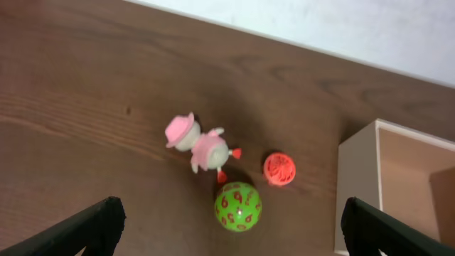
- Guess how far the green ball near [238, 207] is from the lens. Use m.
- 0.297 metres
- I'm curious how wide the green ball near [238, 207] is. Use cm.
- 6.2 centimetres
